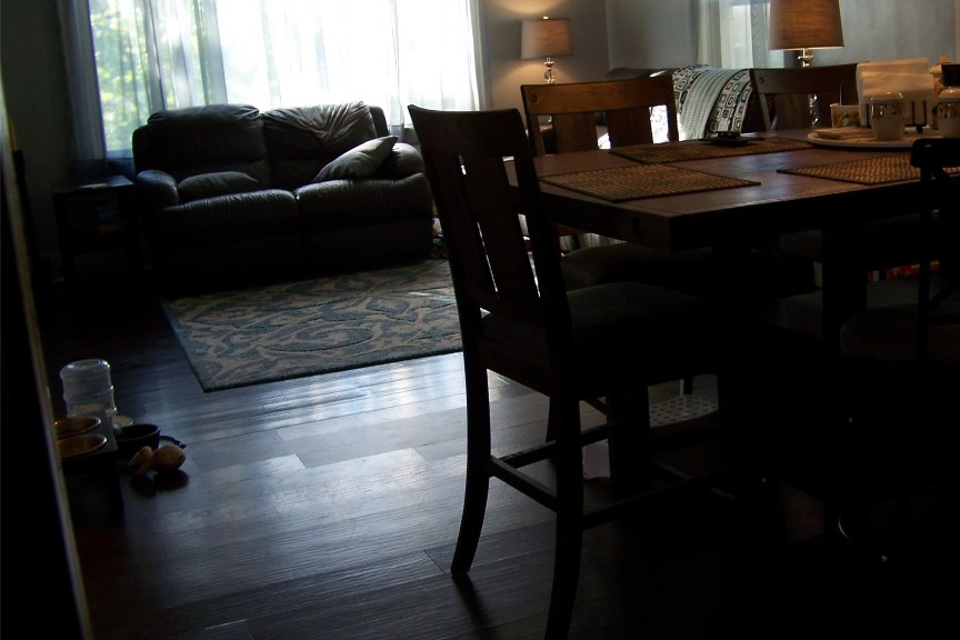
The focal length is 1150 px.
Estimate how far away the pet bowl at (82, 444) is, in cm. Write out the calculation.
Opposite edges: (58, 450), (106, 440)
Real span ≈ 13.6 cm
Span in pixels = √((106 - 58)² + (450 - 440)²) = 49 px
Distance = focal length · real span / span in pixels = 1150 · 13.6 / 49 = 319.2 cm
